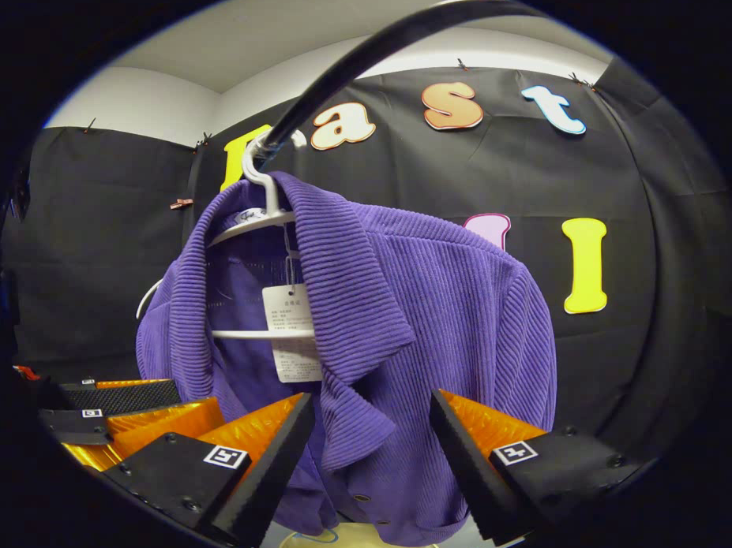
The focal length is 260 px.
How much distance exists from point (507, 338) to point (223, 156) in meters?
1.210

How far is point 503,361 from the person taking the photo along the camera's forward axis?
0.138 metres

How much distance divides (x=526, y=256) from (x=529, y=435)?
0.591 metres

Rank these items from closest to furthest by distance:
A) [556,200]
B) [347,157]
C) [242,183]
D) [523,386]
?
[523,386]
[242,183]
[556,200]
[347,157]

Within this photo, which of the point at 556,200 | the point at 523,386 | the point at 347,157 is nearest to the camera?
the point at 523,386

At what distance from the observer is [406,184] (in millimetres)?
654

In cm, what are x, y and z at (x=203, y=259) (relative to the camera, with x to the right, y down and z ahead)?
(-11.5, -1.3, 15.2)

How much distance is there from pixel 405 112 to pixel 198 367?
0.904 meters

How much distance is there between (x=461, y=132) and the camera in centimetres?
61.9

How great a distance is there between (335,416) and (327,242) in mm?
119

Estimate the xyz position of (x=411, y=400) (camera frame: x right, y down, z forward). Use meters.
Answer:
(0.029, 0.092, 0.141)

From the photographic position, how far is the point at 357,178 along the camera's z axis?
699 millimetres

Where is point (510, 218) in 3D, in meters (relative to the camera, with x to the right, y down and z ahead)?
(0.370, -0.166, 0.557)

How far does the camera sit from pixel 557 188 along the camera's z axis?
1.706 ft

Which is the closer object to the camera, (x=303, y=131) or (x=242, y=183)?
(x=242, y=183)

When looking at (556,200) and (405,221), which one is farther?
(556,200)

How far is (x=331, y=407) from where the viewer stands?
134 mm

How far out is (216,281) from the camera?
191 mm

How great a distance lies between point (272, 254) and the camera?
0.621 feet

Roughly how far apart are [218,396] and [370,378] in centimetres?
11.2

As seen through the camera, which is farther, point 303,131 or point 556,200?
point 303,131

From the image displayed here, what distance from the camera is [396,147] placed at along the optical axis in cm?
67.1

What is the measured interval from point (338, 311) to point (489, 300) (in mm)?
91
